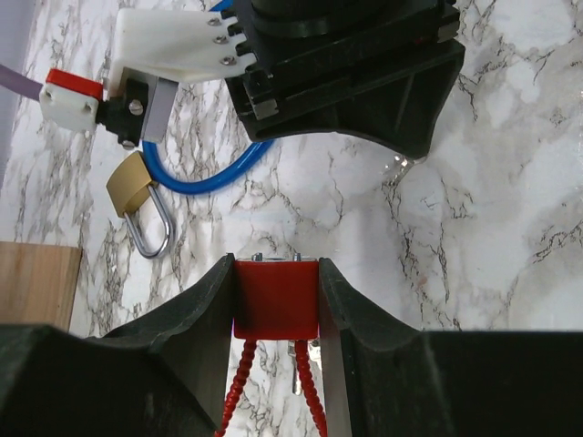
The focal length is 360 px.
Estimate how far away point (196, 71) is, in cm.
13.9
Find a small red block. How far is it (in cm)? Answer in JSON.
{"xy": [276, 309], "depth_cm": 13.5}
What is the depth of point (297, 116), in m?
0.157
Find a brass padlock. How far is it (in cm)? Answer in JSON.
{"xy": [130, 186], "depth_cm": 35.5}
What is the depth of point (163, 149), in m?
0.364
